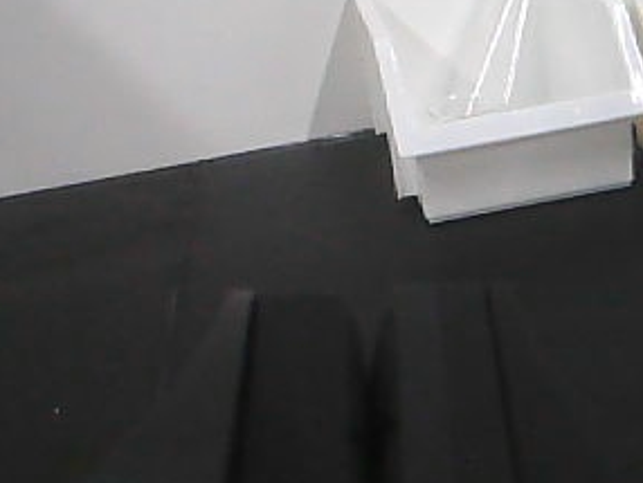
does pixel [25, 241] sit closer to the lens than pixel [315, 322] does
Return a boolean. false
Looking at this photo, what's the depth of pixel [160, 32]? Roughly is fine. 811 mm
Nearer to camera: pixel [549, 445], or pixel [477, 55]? pixel [549, 445]
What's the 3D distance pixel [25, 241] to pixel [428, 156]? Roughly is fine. 295 mm
